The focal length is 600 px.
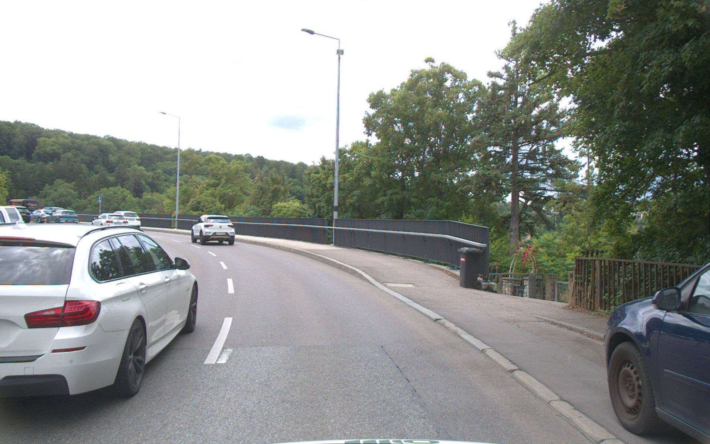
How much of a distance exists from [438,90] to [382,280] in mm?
16825

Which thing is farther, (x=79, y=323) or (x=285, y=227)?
(x=285, y=227)

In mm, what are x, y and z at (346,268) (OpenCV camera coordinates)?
(-444, 1439, 18118)

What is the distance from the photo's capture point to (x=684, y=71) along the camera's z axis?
24.0 feet

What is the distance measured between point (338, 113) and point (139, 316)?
2610 cm

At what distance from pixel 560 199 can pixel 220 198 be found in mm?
44854

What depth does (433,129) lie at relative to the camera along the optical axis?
101 feet

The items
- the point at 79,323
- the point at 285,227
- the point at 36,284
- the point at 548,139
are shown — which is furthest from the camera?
the point at 285,227

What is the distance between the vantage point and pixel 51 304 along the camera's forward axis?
386cm

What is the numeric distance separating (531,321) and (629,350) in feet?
16.1

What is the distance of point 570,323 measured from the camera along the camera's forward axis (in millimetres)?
8836

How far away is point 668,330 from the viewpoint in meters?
3.81

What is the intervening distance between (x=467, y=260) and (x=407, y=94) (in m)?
16.0

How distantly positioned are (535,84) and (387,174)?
21396 millimetres

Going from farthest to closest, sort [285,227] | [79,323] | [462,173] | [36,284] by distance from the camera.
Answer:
[285,227] > [462,173] > [79,323] > [36,284]

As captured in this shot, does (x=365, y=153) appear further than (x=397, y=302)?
Yes

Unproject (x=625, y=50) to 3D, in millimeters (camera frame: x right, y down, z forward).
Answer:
(3131, -1890, 7056)

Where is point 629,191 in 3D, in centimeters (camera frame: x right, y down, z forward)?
(456, -43, 1012)

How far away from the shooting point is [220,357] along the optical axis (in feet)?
22.2

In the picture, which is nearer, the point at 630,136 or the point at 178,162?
the point at 630,136

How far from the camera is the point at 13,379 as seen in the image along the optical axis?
3.62m

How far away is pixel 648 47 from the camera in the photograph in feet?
21.9

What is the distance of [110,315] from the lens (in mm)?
4645
